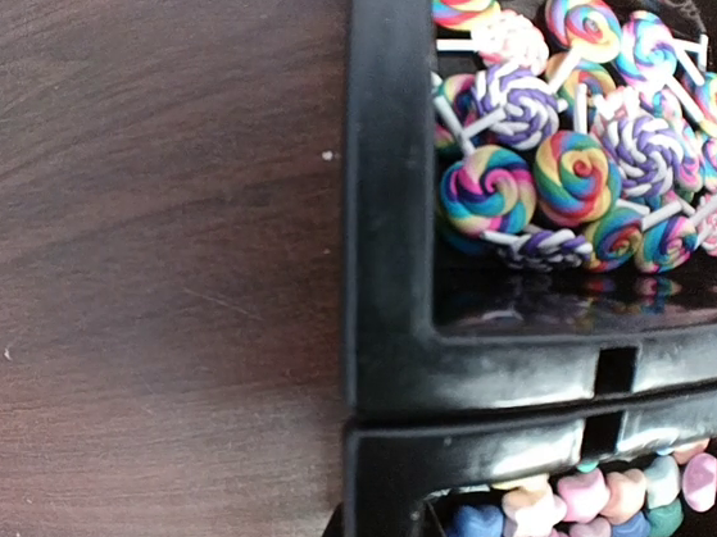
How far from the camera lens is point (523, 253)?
0.108m

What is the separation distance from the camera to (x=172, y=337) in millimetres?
122

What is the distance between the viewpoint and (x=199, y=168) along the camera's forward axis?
0.389ft

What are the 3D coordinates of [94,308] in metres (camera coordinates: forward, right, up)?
(0.119, -0.084, -0.011)

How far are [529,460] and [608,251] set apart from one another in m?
0.087

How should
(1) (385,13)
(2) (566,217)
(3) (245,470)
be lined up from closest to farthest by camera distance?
(1) (385,13)
(2) (566,217)
(3) (245,470)

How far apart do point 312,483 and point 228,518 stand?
0.112 ft

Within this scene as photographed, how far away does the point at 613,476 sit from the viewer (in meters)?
0.129

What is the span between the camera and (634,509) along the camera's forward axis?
126 mm

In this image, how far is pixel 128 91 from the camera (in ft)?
0.376

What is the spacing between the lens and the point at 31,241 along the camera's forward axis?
11.5cm

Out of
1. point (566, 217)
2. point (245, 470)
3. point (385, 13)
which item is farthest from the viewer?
point (245, 470)

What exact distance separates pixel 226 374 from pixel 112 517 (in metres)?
0.079

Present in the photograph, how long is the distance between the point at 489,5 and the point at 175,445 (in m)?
0.169

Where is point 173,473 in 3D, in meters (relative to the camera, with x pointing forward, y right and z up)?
(0.125, -0.063, -0.068)

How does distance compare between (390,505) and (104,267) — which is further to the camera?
(104,267)

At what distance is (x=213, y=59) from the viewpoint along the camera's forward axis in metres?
0.116

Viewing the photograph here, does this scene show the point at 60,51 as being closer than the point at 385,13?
No

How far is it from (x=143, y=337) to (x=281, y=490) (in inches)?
2.62

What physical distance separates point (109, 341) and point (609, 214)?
0.155 meters

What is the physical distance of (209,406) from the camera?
0.408ft

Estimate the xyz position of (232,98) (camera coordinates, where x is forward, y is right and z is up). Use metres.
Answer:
(0.118, -0.037, 0.051)
